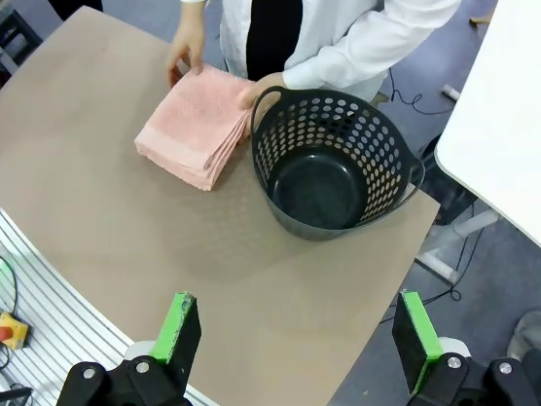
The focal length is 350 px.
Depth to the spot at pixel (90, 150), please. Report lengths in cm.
74.5 cm
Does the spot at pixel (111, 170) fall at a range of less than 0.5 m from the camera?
no
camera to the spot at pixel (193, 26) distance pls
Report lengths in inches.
27.0 in
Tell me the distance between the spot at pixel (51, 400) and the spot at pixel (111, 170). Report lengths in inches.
24.9 in
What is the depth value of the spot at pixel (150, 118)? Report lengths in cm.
69.8 cm
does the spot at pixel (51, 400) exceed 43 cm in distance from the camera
yes
